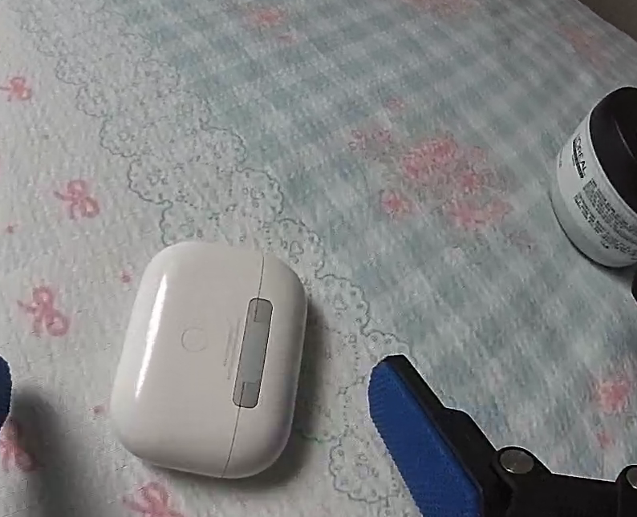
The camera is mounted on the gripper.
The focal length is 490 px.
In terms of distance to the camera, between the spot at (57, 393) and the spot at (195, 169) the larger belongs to the spot at (195, 169).
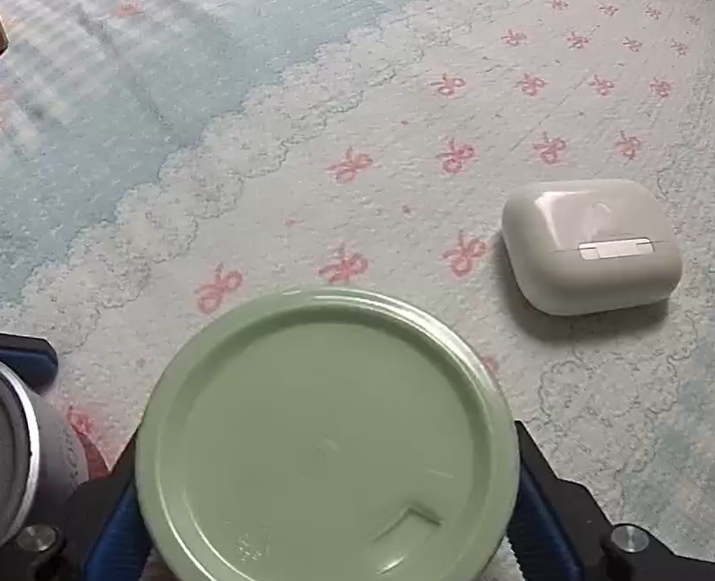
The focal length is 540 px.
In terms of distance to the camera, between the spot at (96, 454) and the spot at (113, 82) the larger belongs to the spot at (113, 82).
